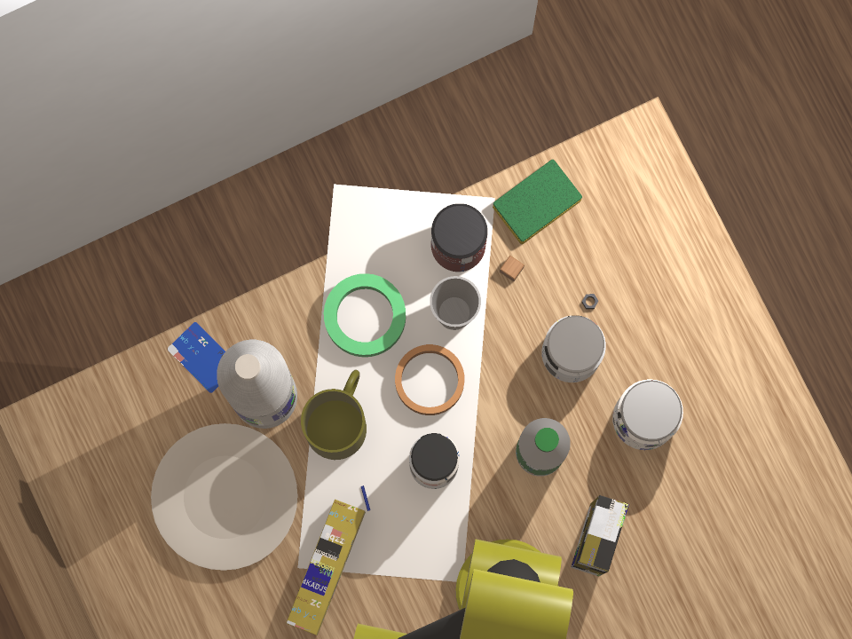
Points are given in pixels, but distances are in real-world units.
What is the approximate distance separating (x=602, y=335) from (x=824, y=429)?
0.34 metres

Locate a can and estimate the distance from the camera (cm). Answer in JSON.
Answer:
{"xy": [459, 237], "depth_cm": 301.6}

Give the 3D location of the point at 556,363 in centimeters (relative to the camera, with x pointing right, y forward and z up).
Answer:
(17.0, 300.8, -5.7)

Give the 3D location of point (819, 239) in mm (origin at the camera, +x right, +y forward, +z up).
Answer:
(667, 3906, 136)

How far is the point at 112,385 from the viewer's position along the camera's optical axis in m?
3.10

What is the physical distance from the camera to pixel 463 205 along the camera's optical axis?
119.03 inches

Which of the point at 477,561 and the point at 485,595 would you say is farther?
the point at 477,561

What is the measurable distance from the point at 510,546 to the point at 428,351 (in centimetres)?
28.3

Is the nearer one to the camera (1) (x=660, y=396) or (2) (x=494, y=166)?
(1) (x=660, y=396)

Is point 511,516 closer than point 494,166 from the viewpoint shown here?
Yes

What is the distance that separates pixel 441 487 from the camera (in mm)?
3070

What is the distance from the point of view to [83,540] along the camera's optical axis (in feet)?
10.06

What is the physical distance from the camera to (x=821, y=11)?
13.008 feet

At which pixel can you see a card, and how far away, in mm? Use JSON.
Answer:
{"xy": [199, 355], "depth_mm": 3103}

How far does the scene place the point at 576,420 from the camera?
121.73 inches

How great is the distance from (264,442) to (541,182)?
51.1 centimetres

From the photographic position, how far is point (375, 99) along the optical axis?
3.88 metres

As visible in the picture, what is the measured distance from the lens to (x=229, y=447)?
307.7 centimetres

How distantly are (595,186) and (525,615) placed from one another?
2.749 feet
